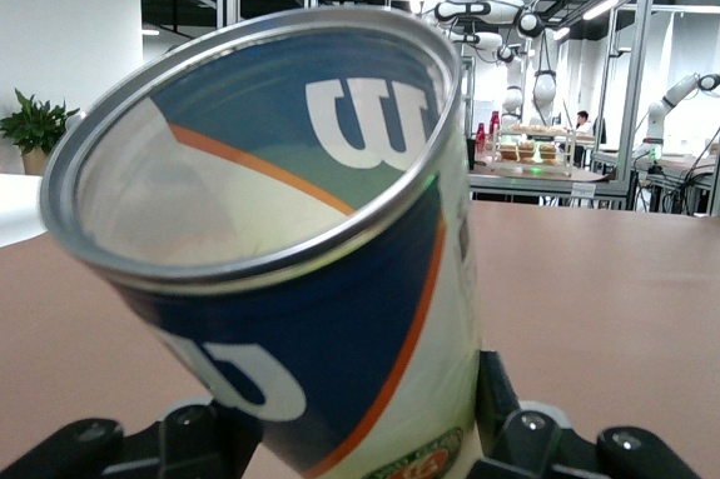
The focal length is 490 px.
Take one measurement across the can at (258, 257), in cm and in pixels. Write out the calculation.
True span ≈ 10.4 cm
Edge pixels: (243, 23), (272, 451)
Span in the image = √((272 − 243)² + (451 − 23)²) = 429 px
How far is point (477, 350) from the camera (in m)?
0.123
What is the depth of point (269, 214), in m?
0.146
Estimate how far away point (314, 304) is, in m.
0.073
